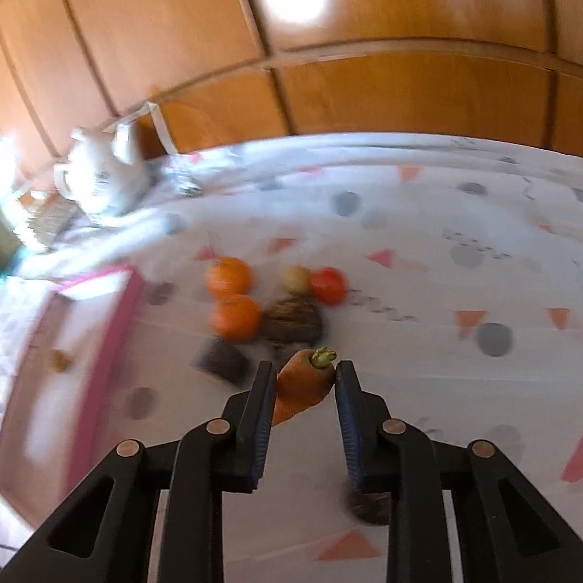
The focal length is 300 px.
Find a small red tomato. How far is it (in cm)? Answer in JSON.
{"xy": [329, 282], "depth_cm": 22.7}
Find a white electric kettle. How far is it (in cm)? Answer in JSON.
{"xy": [104, 174], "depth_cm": 40.6}
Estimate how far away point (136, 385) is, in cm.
22.3
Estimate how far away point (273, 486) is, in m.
0.16
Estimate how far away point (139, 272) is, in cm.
32.7
